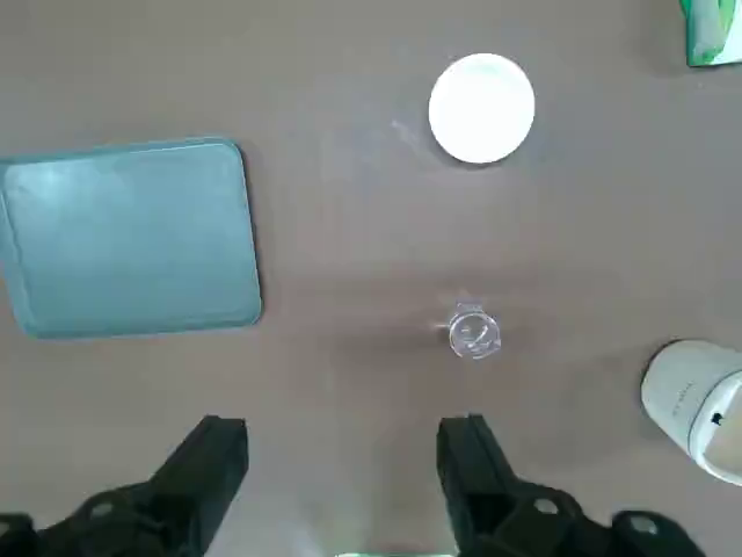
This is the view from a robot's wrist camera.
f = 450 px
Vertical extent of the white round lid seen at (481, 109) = 1.5 inches
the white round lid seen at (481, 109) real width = 4.7 inches
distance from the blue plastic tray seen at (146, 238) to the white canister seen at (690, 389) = 27.3 inches
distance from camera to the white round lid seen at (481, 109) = 21.4 inches
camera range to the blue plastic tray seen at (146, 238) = 23.2 inches
